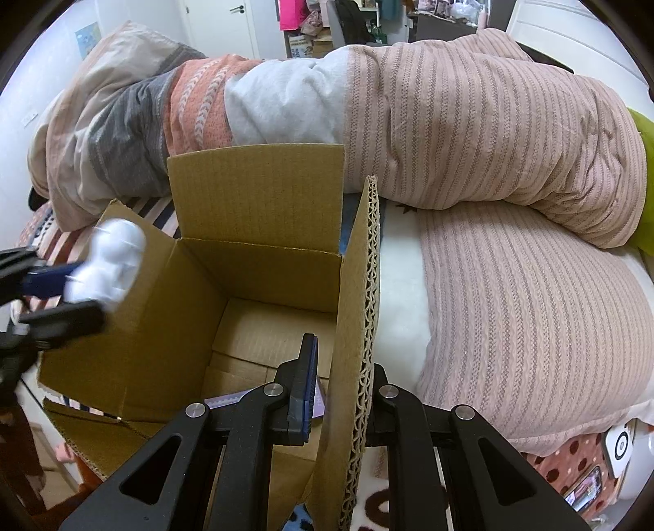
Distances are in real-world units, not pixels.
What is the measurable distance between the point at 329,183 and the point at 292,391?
0.110 meters

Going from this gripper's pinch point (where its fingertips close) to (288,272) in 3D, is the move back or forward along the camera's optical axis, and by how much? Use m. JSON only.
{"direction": "forward", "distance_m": 0.068}

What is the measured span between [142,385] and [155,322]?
53 millimetres

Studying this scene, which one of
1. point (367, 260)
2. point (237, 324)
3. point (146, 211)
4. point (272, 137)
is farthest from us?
point (146, 211)

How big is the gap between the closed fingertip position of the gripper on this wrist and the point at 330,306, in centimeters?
11.0

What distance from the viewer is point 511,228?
0.213 metres

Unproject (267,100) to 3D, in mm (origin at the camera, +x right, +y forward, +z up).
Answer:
(-59, 201, 177)

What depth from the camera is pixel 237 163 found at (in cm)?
13.7

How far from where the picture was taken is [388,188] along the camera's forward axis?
253mm

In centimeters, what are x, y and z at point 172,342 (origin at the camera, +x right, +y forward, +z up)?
(-13.3, 18.3, -5.6)

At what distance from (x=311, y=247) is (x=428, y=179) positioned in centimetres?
15.0

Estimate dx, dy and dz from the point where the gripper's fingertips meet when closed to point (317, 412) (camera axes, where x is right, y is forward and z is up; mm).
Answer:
(-9, 71, -81)

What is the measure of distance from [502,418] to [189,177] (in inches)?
11.09

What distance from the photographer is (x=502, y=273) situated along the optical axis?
18.3 centimetres

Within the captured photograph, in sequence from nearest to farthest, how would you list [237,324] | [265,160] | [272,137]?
[265,160] < [272,137] < [237,324]

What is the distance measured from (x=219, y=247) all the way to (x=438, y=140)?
20.6 centimetres

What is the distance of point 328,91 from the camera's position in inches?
7.23

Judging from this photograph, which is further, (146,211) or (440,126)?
(146,211)

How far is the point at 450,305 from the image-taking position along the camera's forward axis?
20.7 cm

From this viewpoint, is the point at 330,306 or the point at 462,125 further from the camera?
the point at 330,306

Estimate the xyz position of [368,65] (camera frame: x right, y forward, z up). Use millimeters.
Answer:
(38, 171, 197)

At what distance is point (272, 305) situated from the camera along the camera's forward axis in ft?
0.858

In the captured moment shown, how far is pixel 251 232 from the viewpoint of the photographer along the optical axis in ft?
0.552

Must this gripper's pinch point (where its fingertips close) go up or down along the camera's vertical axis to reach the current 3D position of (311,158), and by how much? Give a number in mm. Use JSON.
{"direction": "up", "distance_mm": 103}

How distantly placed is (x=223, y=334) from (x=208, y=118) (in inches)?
10.17

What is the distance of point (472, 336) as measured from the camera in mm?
170

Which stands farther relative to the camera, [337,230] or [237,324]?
[237,324]
